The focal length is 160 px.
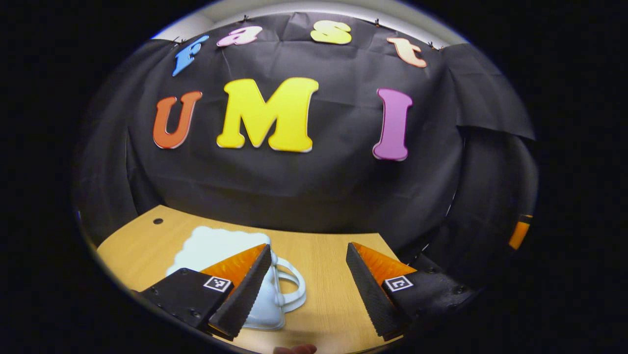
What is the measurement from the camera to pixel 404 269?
74mm

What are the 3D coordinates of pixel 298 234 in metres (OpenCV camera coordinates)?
(-0.061, 0.257, 0.585)

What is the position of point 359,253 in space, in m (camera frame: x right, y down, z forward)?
(0.038, 0.069, 0.109)

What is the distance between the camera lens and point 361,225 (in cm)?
57.8

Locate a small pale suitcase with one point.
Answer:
(216,248)

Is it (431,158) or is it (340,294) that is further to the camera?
(431,158)

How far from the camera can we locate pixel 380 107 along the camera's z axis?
44.7 cm

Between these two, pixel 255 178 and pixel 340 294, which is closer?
pixel 340 294

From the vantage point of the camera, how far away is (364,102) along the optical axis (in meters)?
0.44

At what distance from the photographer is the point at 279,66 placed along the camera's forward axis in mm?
395

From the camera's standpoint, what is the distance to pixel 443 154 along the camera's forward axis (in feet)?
1.56

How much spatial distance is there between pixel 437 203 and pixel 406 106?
48.7cm

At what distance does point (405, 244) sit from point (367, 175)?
479 mm

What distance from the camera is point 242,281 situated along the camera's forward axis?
6.5 centimetres

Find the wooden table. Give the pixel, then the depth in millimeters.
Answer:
(324, 275), 423 millimeters

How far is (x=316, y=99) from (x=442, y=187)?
649mm

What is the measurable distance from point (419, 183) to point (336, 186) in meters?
0.34

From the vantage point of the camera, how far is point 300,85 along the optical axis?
42.2 centimetres
